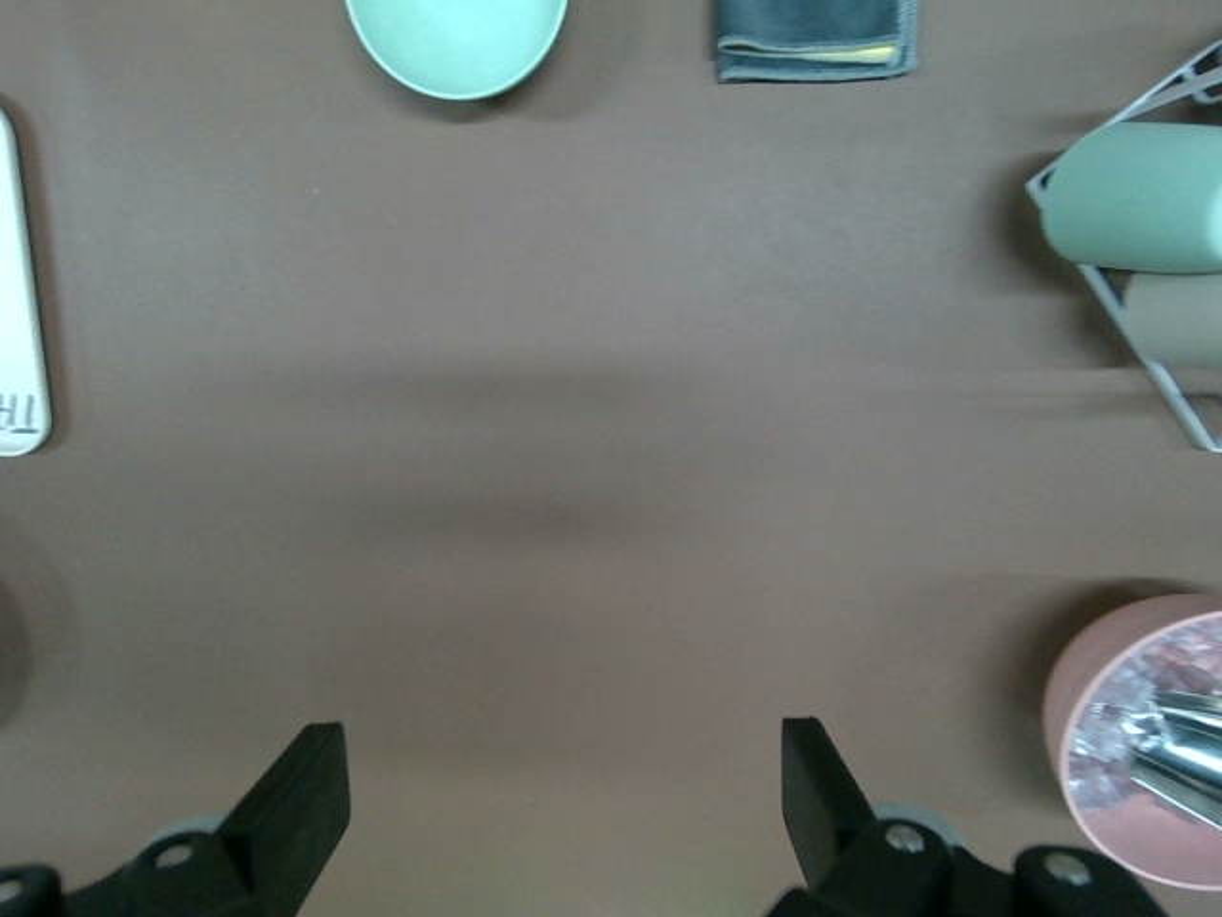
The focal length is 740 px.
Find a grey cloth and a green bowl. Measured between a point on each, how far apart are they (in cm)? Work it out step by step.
Grey cloth: at (770, 39), depth ≈ 46.3 cm
Green bowl: at (451, 48), depth ≈ 47.9 cm
Offset in the image plane ≈ 20.5 cm
Depth offset = 47.9 − 46.3 = 1.6 cm
Straight-line distance = √(offset in the image plane² + depth offset²) = √(20.5² + 1.6²) = 20.6 cm
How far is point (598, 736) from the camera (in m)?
0.59
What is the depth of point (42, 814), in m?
0.66
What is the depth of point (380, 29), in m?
0.46
